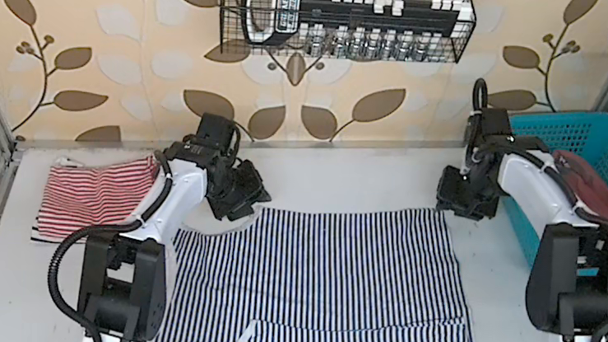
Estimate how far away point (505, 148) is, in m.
0.844
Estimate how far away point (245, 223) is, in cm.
110.5
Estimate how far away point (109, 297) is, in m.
0.719
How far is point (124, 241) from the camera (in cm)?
72.1
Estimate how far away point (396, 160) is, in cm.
119.0
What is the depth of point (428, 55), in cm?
90.3
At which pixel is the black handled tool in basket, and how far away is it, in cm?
(276, 10), 85.7 cm
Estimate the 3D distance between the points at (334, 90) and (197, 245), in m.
0.399
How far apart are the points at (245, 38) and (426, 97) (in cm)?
44.8
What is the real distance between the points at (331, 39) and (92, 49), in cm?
45.9
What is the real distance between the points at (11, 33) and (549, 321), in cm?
95.9
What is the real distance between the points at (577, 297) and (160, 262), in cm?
48.1
